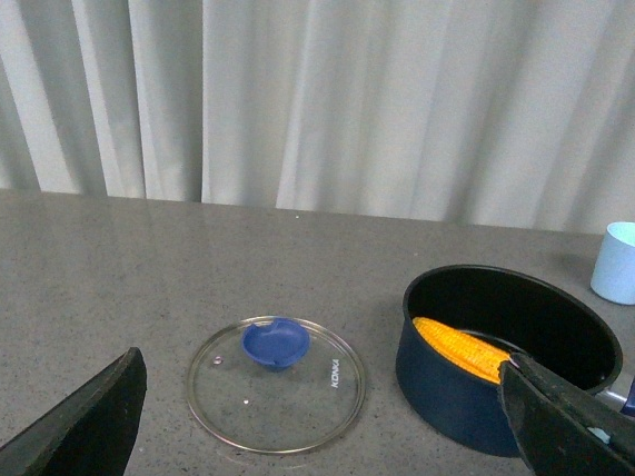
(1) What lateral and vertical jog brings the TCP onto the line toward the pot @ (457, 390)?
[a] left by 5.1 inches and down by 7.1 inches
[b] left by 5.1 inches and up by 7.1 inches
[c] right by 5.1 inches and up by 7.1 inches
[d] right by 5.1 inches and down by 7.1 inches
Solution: [d]
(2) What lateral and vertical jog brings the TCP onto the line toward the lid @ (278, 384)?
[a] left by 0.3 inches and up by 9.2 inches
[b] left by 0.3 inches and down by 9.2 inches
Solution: [b]
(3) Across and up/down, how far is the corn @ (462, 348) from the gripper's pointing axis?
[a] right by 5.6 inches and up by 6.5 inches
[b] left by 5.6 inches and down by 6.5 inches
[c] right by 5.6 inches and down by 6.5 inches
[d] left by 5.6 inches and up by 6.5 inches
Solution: [c]
